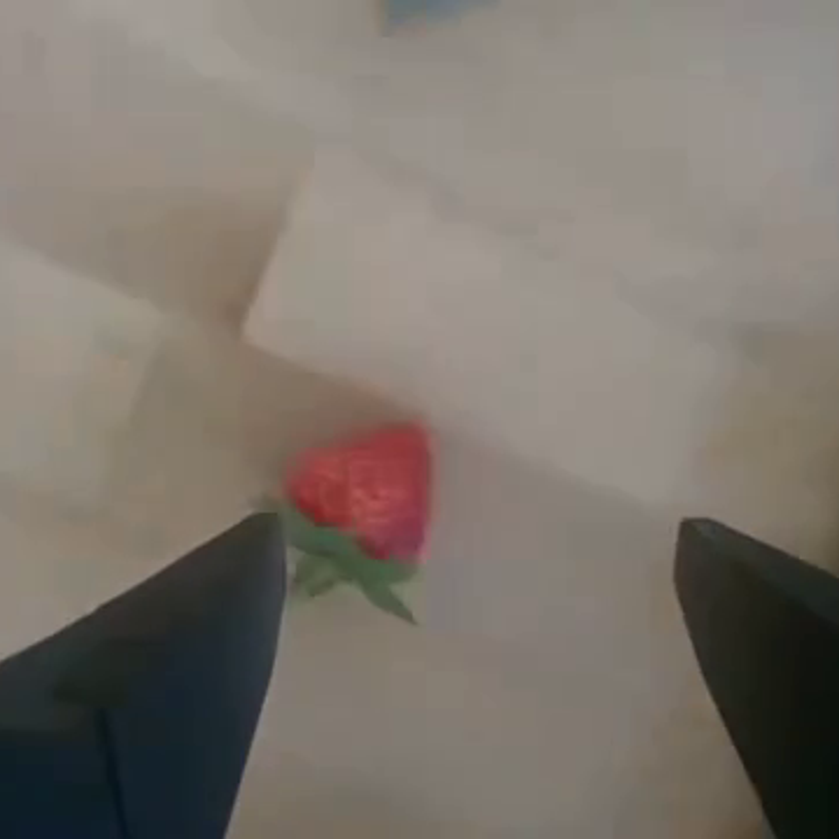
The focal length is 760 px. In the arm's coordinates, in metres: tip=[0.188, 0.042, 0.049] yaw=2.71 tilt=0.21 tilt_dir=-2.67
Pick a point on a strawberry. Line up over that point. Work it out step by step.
Strawberry: at (360, 495)
Where the gripper would land: (440, 446)
Offset right in the image ≈ -0.020 m
Offset up in the image ≈ -0.002 m
Image right, in the arm's axes = (cos(yaw), sin(yaw)) = (cos(2.71), sin(2.71)) = (-0.908, 0.418)
Image up, in the arm's axes = (-sin(yaw), cos(yaw)) = (-0.418, -0.908)
Move = offset right × image right + offset up × image up = -0.020 × (-0.908, 0.418) + (-0.002) × (-0.418, -0.908) = (0.019, -0.007) m
Target = tip + move = (0.188, 0.042) + (0.019, -0.007) = (0.207, 0.035) m
Length of the move = √(0.019² + (-0.007)²) = 0.02025 m
Lined up before the move (within 0.02 m)? 0.02025 ≥ 0.02, so no
